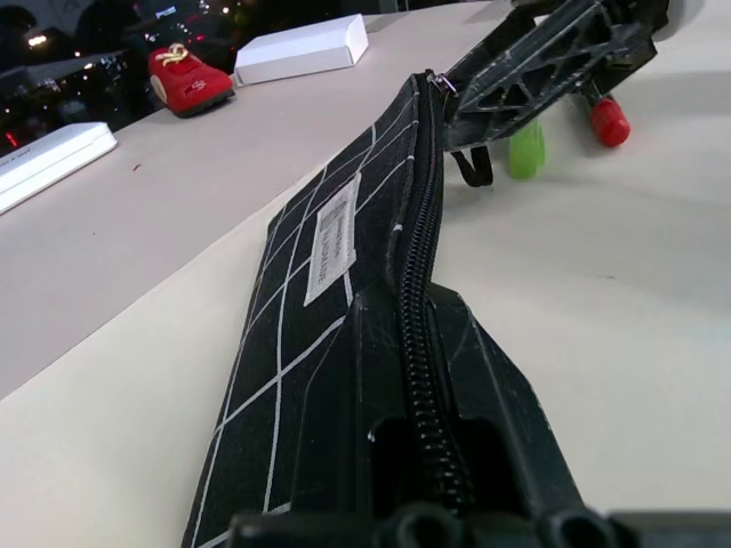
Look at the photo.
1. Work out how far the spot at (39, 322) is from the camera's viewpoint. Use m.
0.283 m.
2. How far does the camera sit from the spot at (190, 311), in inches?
9.8 in.
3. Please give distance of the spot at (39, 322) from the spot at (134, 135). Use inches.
14.9 in.
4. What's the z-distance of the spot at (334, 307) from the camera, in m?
0.130 m.
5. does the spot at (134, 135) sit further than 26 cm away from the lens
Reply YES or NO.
YES.
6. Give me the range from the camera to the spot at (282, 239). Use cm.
21.5 cm.
